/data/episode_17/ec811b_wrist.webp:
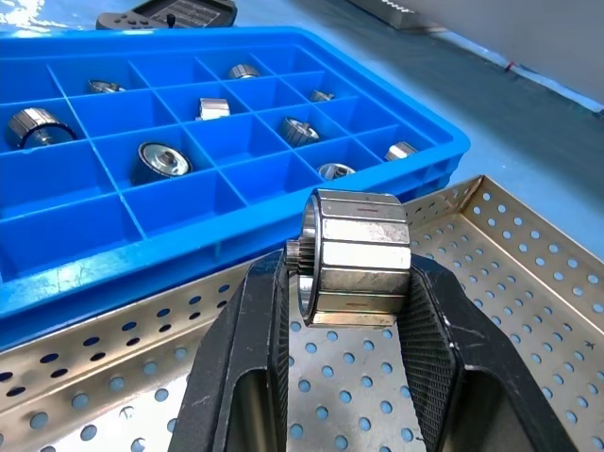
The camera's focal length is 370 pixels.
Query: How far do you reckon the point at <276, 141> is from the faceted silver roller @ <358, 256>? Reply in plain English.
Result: Looks like 19.4 centimeters.
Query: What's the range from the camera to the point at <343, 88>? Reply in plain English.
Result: I'd say 34.3 centimeters.
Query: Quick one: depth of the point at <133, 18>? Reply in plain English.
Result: 35.5 centimeters.
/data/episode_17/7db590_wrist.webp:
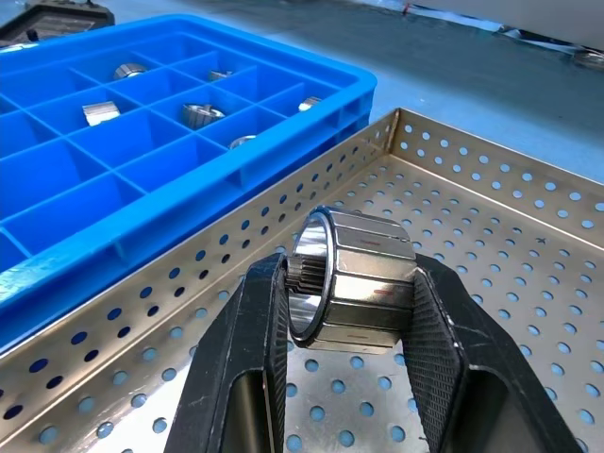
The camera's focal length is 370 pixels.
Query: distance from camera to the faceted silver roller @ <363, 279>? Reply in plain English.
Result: Looks like 8.2 centimeters.
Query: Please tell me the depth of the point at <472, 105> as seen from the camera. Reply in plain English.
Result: Its depth is about 36.8 centimeters.
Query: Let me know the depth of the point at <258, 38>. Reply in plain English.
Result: Approximately 31.4 centimeters.
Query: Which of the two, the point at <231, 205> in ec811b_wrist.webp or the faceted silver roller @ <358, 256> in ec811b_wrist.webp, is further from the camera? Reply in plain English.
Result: The more distant is the point at <231, 205> in ec811b_wrist.webp.
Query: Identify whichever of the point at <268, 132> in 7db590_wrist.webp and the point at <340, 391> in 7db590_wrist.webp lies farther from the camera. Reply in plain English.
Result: That's the point at <268, 132> in 7db590_wrist.webp.
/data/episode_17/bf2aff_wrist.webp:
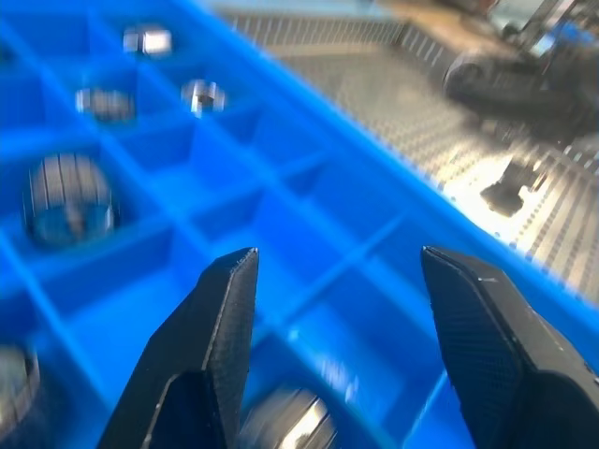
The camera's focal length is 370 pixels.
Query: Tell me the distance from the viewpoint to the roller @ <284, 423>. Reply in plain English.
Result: Roughly 10.5 centimeters.
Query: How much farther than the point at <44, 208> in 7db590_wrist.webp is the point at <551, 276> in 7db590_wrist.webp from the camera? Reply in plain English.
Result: Depth difference is 3.5 centimeters.
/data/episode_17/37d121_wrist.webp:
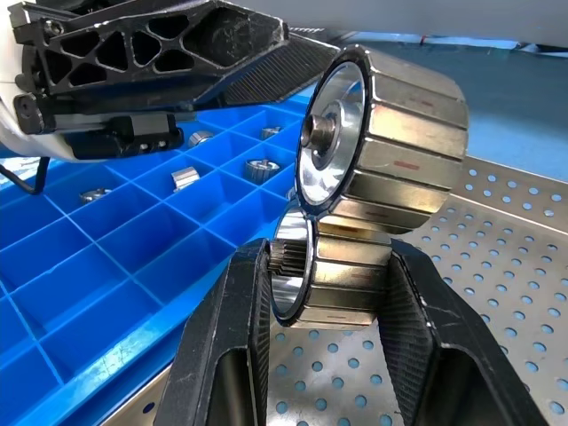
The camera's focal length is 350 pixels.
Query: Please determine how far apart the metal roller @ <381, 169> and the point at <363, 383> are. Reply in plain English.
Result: About 15.7 centimeters, straight-line.
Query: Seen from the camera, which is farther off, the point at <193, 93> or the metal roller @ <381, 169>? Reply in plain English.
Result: The point at <193, 93> is further.
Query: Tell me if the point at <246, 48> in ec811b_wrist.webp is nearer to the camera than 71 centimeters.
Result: yes
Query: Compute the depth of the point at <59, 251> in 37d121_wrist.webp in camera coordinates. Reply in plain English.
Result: Somewhere near 25.5 centimeters.
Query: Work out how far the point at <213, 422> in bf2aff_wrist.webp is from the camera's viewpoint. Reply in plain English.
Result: Around 6.2 centimeters.
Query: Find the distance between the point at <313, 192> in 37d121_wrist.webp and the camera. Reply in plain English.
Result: I'd say 8.3 centimeters.
